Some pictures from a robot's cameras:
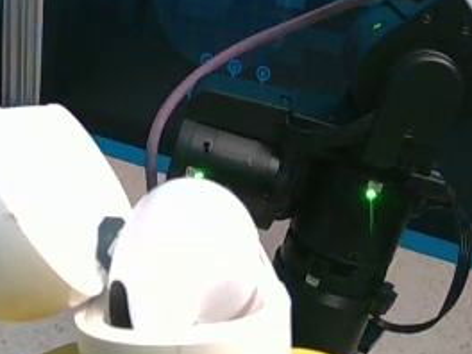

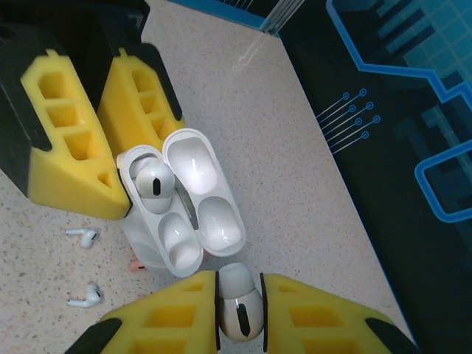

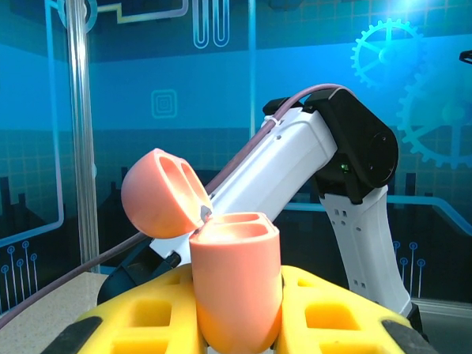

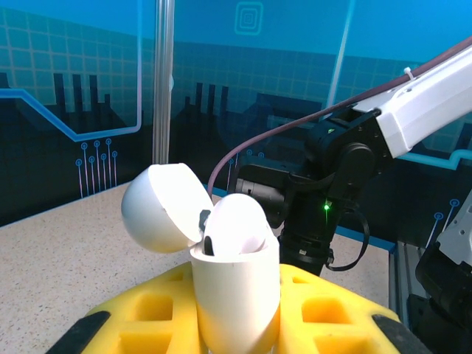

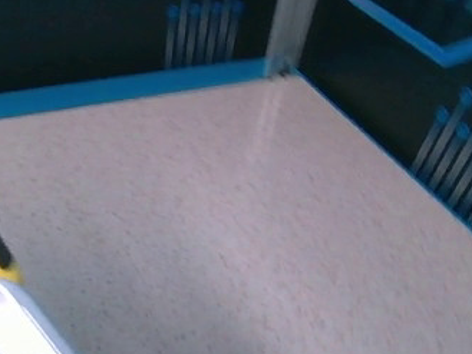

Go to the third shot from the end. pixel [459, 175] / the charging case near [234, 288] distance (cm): 78
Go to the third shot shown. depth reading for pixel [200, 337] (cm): 7
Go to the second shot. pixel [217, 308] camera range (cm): 8
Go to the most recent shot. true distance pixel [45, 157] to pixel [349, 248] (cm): 38
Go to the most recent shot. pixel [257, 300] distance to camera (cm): 56
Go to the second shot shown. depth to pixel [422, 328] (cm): 62
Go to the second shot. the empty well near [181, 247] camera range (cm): 12
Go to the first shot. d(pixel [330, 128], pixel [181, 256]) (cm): 27
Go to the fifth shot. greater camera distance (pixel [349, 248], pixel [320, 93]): pixel [320, 93]
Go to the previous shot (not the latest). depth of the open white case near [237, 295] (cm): 6
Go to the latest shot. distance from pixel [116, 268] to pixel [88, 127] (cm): 25
